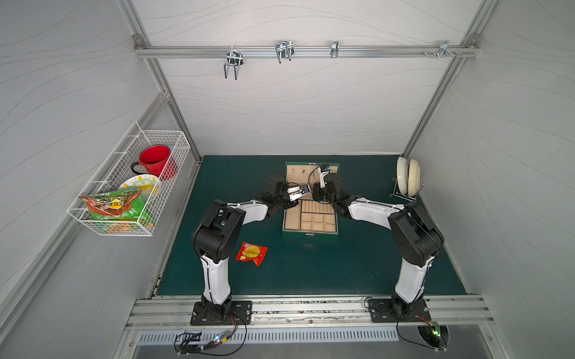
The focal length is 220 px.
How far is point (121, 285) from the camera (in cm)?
71.7
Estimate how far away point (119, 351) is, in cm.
69.7
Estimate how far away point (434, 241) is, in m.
0.515
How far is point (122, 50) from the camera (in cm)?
74.0
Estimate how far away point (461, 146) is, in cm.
87.0
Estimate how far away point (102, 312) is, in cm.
64.2
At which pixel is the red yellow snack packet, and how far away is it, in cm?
(247, 252), 86.9 cm
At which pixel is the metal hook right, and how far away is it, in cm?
(444, 47), 78.0 cm
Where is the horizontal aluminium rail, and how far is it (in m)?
(140, 51), 0.781 m
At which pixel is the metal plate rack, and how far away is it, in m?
(396, 193), 1.040 m
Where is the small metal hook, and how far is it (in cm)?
(334, 49), 80.2 cm
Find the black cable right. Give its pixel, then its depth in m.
(396, 321), 0.733 m
